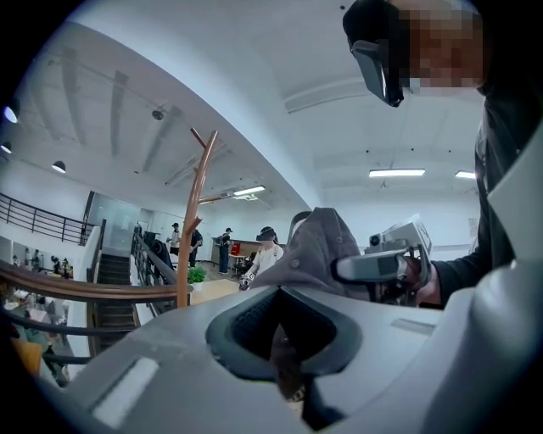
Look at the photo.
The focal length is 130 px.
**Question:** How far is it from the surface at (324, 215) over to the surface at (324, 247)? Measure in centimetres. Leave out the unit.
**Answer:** 4

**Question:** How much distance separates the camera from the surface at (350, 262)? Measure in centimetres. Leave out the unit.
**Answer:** 13

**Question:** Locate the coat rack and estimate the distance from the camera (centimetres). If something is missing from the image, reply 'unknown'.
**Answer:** (193, 222), 42 cm

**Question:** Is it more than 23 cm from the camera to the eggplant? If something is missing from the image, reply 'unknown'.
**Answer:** unknown

